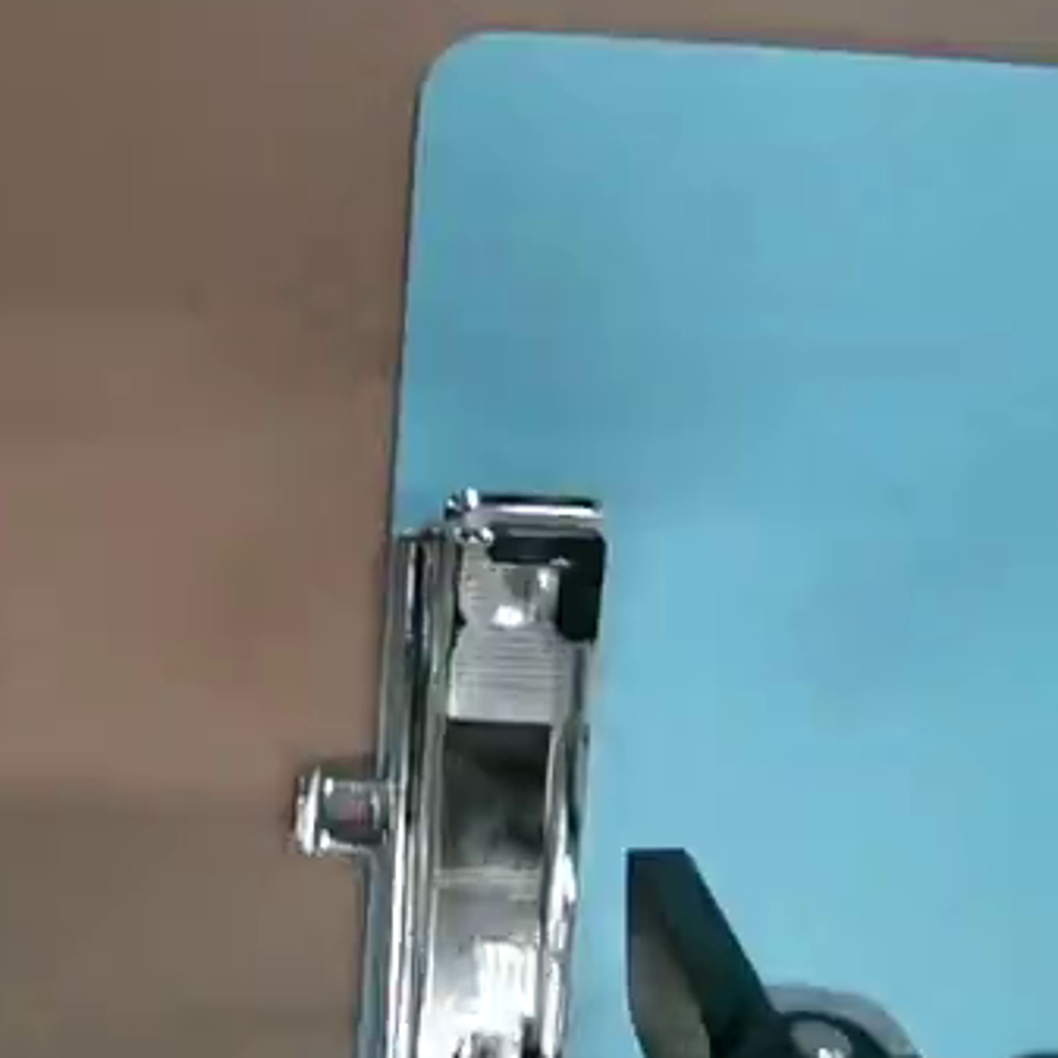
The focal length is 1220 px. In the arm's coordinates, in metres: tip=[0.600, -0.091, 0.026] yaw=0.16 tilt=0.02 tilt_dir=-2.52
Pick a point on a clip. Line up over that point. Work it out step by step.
Clip: at (491, 811)
Where the gripper would land: (305, 805)
Error right in the picture ≈ 0.026 m
Error up in the picture ≈ 0.001 m
Picture right, in the arm's axes = (cos(yaw), sin(yaw)) = (cos(0.16), sin(0.16)) = (0.987, 0.159)
Picture up, in the arm's axes = (-sin(yaw), cos(yaw)) = (-0.159, 0.987)
Move = error right × picture right + error up × picture up = 0.026 × (0.987, 0.159) + 0.001 × (-0.159, 0.987) = (0.026, 0.005) m
Target = tip + move = (0.600, -0.091) + (0.026, 0.005) = (0.626, -0.086) m
Length of the move = √(0.026² + 0.005²) = 0.026 m
Lined up to begin with (within 0.02 m)? 0.026 ≥ 0.02, so no
